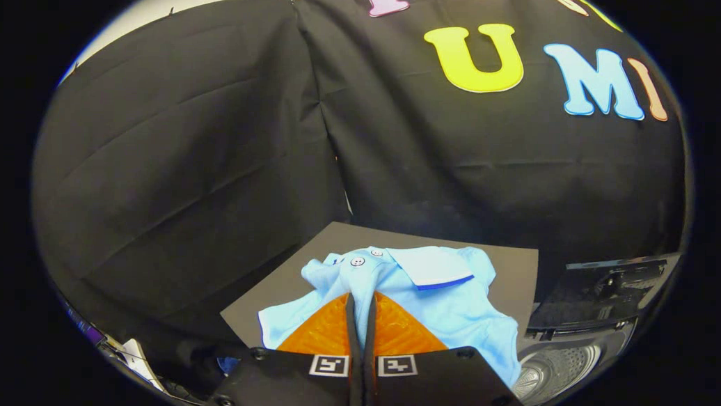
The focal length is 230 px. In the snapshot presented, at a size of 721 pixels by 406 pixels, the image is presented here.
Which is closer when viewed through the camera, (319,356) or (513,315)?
(319,356)

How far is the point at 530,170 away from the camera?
0.649 metres

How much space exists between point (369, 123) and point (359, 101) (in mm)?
116

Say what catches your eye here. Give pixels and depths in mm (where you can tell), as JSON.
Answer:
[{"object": "dark grey board", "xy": [512, 271], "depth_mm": 239}, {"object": "light blue polo shirt", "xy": [443, 299]}, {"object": "pale perforated drum", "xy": [558, 368]}]

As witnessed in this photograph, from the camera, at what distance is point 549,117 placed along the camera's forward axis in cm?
51.9

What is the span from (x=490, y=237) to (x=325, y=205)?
2.379 feet

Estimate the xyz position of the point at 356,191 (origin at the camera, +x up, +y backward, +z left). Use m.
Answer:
(0.058, -1.026, 0.017)

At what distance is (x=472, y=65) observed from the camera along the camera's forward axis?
0.590 m

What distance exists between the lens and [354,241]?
0.384 metres

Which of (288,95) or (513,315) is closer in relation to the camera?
(513,315)

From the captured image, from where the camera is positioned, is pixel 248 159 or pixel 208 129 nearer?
pixel 208 129

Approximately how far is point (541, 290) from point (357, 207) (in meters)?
1.075

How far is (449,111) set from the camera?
2.365 feet

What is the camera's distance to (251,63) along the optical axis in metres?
0.645

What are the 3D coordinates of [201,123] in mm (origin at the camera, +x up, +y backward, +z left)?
(305, -585, 537)

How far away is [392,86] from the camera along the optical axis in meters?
0.771

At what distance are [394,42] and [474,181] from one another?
2.313 ft

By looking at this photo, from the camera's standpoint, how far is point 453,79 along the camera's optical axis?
654mm
